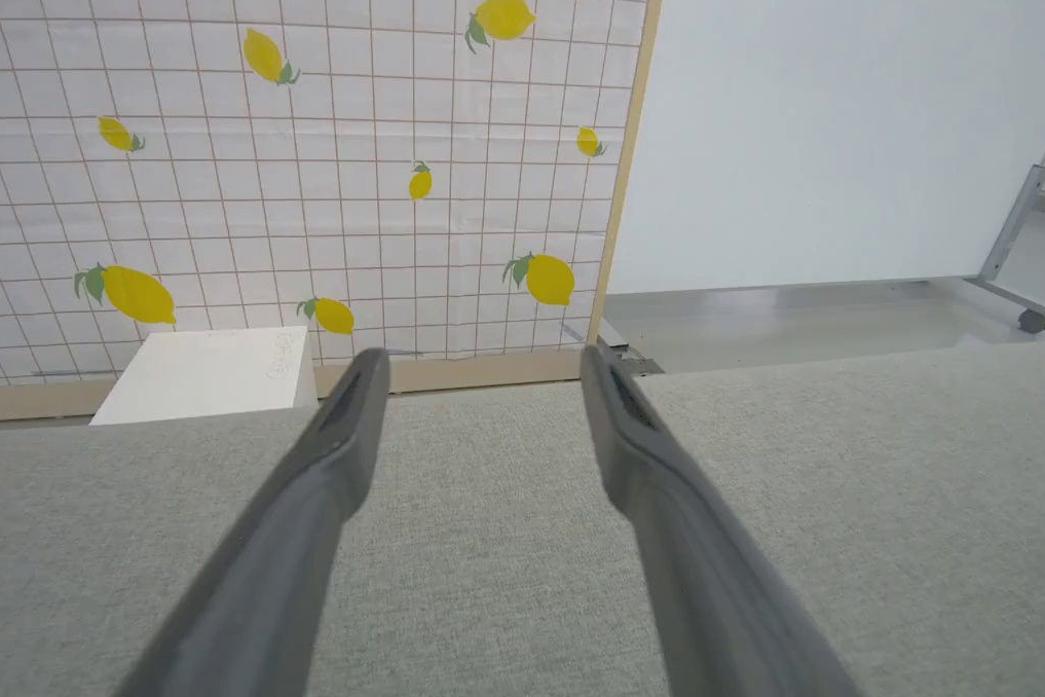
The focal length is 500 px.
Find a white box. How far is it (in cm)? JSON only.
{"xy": [204, 377], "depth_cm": 64.2}
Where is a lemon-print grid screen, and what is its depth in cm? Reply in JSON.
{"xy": [220, 161], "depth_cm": 62.5}
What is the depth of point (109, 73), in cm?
55.5
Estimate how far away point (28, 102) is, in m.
0.552
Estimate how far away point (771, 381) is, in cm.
31.1
